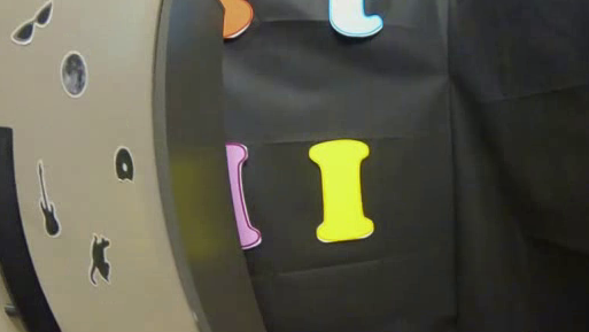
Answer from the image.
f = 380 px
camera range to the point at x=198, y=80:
0.63 metres.
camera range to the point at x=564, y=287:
0.56 metres.
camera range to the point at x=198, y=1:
0.60 metres.
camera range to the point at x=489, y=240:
0.88 metres.
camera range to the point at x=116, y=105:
0.38 metres.
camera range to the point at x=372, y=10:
1.03 metres.
